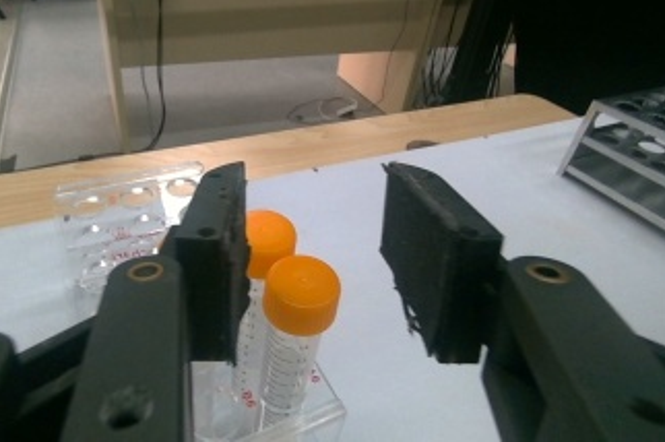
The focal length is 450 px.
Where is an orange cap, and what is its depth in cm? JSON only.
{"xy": [302, 286], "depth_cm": 11.7}
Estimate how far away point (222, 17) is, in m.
1.416
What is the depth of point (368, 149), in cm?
45.8
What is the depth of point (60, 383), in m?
0.065
